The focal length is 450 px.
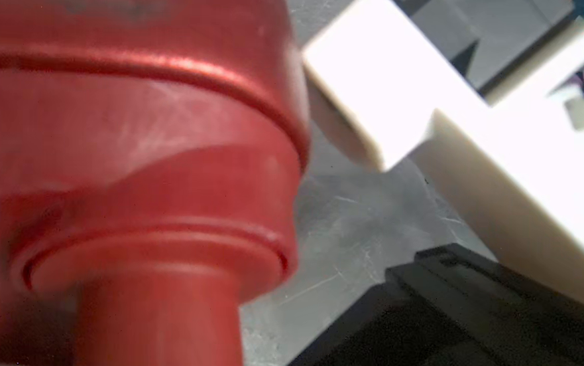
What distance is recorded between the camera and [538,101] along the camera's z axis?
0.11 m

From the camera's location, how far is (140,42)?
0.05 metres

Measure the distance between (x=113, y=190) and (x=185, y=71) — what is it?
0.02 m

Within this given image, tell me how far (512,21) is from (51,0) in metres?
0.10

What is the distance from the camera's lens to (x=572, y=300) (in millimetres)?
115

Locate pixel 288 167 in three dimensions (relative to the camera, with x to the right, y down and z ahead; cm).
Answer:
(-0.1, -0.2, 7.1)

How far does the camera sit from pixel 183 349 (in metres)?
0.06

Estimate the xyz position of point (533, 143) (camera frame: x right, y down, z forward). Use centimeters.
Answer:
(4.9, -0.9, 11.2)

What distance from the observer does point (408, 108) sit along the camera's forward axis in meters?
0.10

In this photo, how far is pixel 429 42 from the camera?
0.10 metres

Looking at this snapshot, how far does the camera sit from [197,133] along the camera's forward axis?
5.9 centimetres

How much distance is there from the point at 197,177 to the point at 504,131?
0.246 ft

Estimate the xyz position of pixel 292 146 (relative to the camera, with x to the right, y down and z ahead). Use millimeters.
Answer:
(-1, -5, 71)

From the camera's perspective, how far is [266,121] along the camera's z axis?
6.5cm

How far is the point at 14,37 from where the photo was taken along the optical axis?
4.5cm

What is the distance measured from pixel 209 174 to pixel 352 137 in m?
0.05
